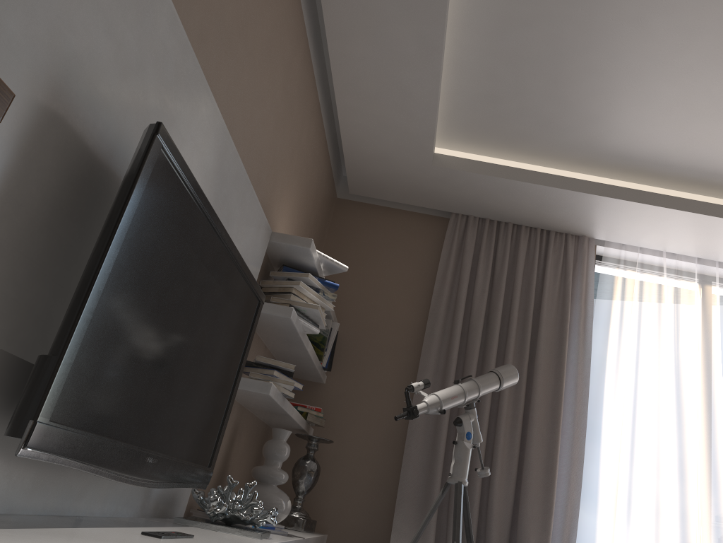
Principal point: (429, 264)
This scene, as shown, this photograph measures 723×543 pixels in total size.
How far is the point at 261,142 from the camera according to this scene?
2537 millimetres

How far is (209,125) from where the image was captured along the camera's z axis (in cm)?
190

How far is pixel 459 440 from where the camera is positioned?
9.91ft

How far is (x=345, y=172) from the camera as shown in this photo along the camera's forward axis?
14.3 feet

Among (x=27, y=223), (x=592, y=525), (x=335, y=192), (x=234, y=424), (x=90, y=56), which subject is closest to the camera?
(x=27, y=223)

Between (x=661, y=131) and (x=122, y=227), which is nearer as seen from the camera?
(x=122, y=227)

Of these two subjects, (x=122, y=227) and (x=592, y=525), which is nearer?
(x=122, y=227)

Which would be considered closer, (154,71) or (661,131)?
(154,71)

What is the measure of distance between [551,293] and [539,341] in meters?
0.37

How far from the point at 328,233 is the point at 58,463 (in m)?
3.11

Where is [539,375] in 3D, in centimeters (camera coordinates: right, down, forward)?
(66, 66, 374)

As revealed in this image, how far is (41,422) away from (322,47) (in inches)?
100

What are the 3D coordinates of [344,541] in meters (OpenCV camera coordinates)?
(-0.48, 1.56, 3.51)

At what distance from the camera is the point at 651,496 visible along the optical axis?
3.63m

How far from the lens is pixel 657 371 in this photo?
390cm

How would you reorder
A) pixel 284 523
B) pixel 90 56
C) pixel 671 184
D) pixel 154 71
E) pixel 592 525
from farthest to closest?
1. pixel 671 184
2. pixel 592 525
3. pixel 284 523
4. pixel 154 71
5. pixel 90 56

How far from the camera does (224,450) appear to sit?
9.22 feet

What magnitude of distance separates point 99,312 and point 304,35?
6.58ft

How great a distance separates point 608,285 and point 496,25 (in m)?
1.96

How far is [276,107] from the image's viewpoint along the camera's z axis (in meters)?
2.64

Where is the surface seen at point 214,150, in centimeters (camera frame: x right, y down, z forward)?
(-68, -36, 197)

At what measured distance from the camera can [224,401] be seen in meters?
2.09

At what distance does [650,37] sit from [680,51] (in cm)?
16
